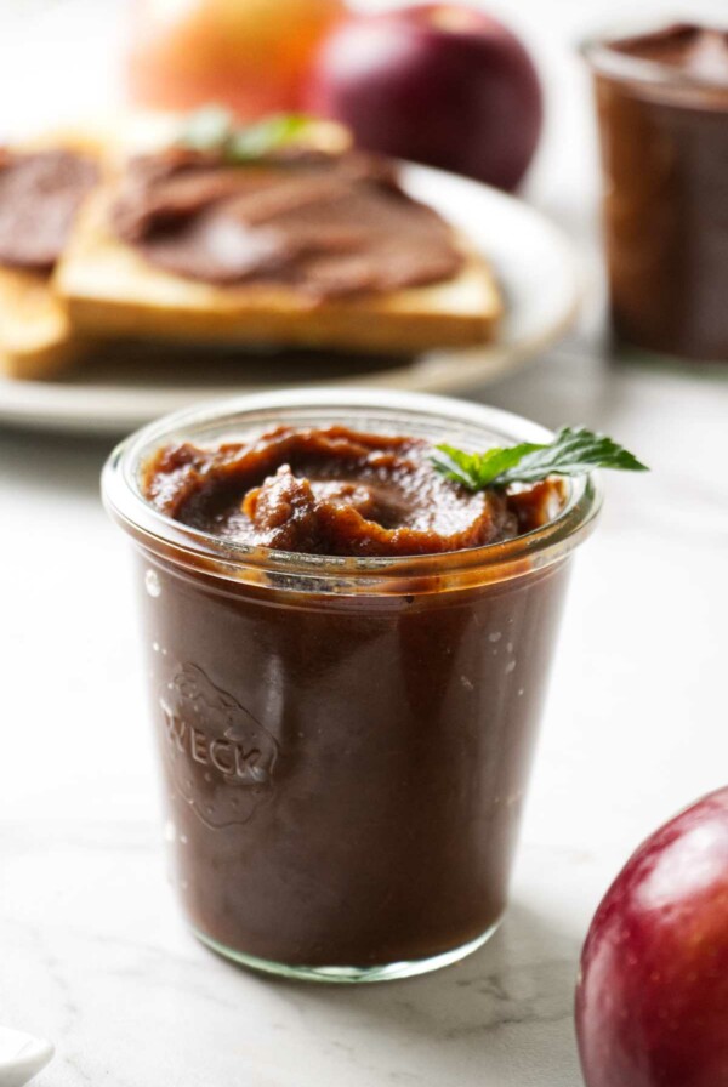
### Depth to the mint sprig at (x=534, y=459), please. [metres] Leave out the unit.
0.40

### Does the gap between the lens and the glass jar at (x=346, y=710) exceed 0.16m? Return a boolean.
True

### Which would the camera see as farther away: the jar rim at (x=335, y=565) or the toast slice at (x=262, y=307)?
toast slice

